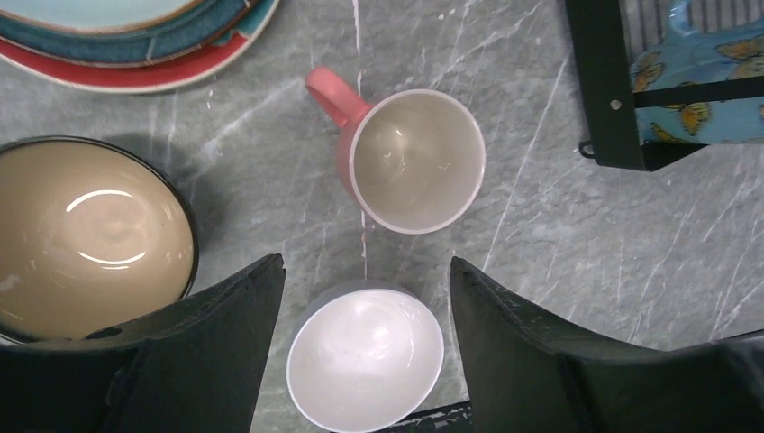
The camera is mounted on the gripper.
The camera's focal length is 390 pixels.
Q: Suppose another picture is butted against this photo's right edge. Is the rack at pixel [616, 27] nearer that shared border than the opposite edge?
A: Yes
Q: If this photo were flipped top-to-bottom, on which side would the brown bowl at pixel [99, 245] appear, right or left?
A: Left
